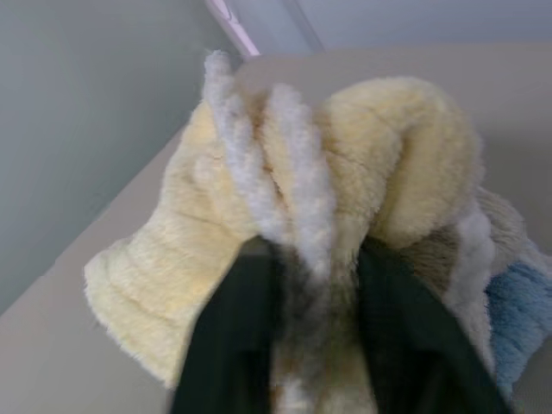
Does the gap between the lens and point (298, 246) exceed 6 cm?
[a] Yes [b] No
a
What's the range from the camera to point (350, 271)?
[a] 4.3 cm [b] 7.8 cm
b
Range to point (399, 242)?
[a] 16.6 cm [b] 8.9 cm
b
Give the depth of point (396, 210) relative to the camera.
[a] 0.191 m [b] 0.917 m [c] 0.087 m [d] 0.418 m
c
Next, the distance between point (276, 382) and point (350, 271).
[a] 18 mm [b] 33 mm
b
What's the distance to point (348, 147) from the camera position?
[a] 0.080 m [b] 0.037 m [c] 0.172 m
a
